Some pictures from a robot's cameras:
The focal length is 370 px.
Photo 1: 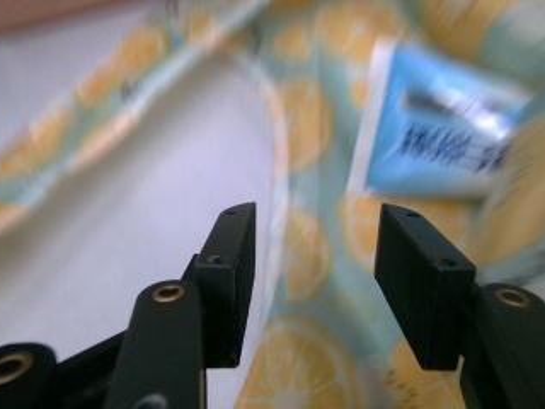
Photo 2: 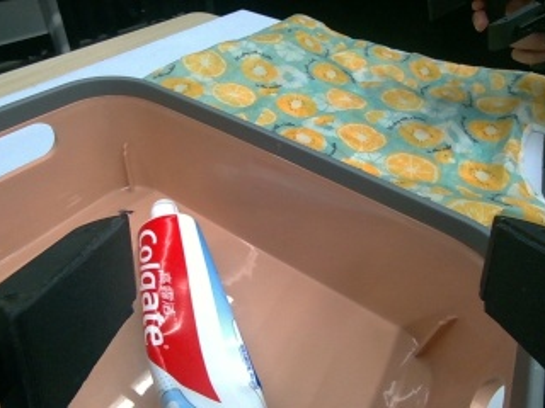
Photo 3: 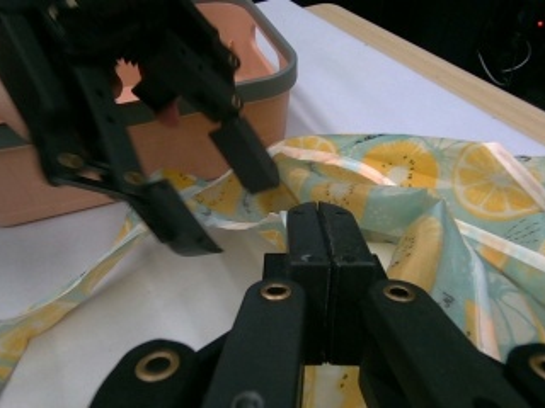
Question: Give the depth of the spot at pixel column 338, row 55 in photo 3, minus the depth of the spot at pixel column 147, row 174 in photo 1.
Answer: 30.9 centimeters

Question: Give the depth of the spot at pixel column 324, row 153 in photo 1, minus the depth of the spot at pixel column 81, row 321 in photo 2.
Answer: 8.9 centimeters

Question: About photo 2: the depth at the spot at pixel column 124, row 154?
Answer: Approximately 26.0 centimeters

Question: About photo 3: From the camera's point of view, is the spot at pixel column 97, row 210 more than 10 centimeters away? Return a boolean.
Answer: True

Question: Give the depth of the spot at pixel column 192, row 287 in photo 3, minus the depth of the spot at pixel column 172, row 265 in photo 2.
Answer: 5.3 centimeters

